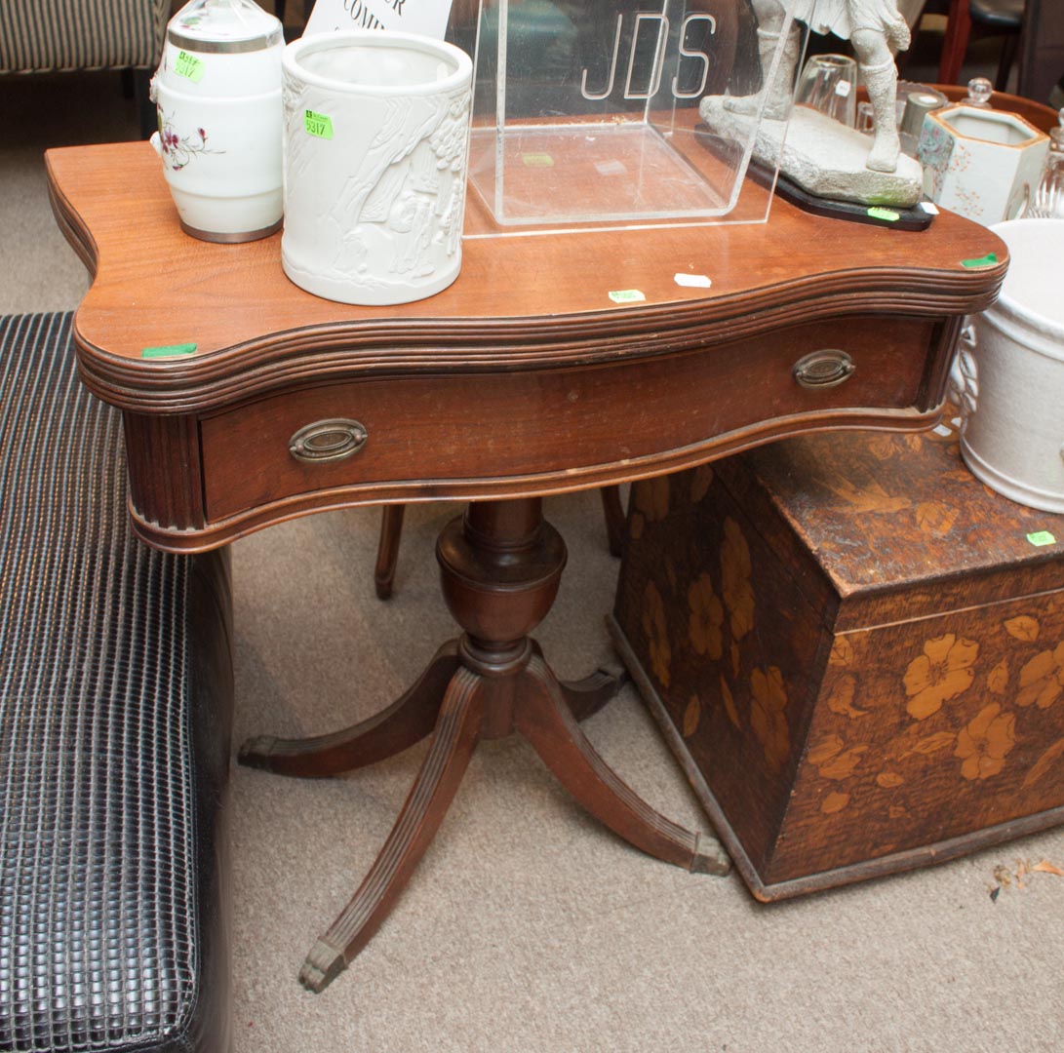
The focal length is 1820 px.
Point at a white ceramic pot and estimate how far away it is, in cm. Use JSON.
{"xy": [374, 164], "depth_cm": 138.3}
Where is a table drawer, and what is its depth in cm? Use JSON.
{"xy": [551, 412], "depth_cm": 152.3}
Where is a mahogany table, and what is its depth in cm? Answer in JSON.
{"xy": [487, 426], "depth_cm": 151.1}
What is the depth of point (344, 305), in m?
1.428
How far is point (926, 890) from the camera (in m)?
2.110
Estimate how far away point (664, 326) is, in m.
1.480
